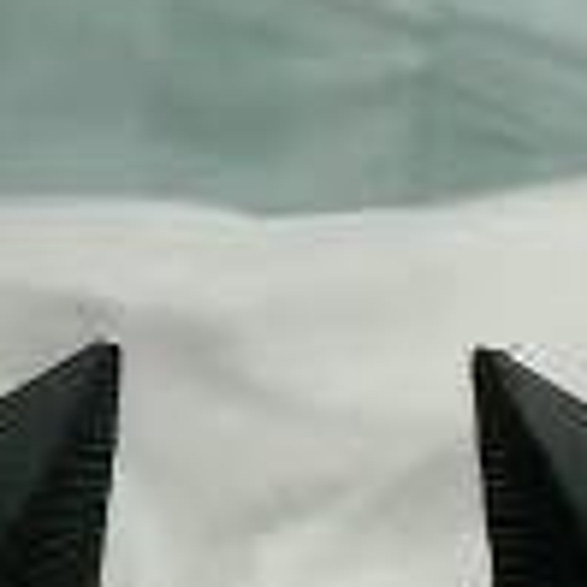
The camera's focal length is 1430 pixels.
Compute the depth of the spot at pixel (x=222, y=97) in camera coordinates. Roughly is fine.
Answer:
14 in
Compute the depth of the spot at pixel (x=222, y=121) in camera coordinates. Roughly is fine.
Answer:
14 in
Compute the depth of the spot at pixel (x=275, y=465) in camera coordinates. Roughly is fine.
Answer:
14 in
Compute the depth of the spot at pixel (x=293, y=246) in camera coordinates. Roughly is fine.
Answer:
14 in
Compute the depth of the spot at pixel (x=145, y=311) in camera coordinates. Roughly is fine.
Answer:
13 in
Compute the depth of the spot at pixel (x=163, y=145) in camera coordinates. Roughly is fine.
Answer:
14 in
